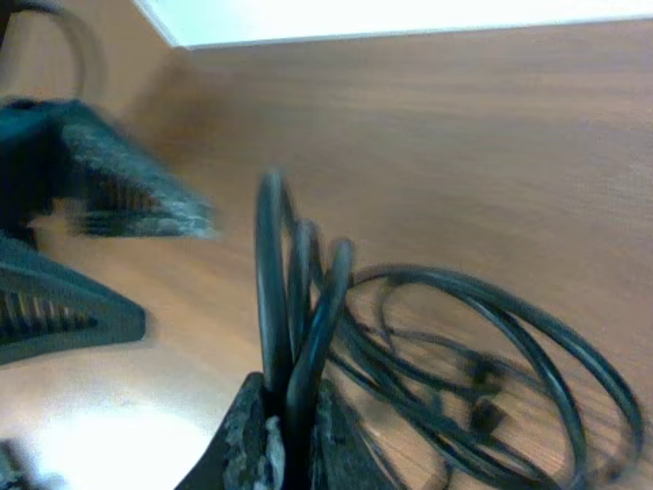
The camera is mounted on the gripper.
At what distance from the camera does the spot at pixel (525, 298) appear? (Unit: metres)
0.366 metres
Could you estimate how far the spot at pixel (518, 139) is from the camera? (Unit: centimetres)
45.0 centimetres
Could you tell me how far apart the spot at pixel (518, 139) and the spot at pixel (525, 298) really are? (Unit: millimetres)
173 millimetres
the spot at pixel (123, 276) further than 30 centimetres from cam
yes
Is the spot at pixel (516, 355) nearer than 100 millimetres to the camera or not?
no
